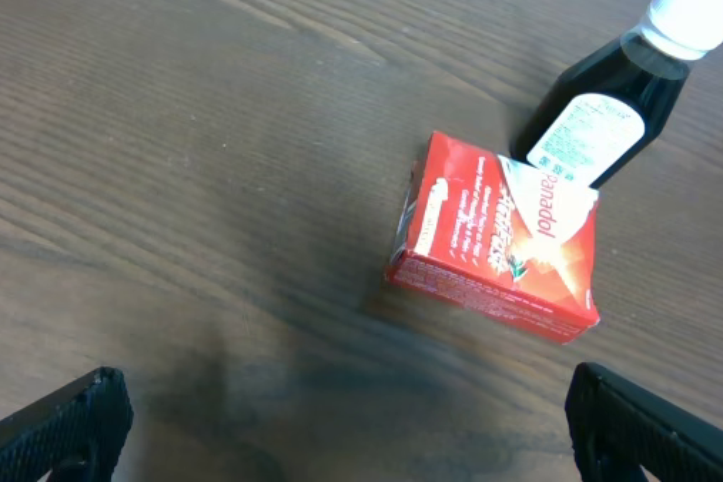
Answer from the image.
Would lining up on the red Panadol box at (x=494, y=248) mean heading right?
Yes
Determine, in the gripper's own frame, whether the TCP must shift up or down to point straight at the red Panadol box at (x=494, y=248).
Down
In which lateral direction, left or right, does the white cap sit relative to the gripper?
Right
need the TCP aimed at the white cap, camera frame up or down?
Up
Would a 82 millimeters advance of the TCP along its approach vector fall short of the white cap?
Yes
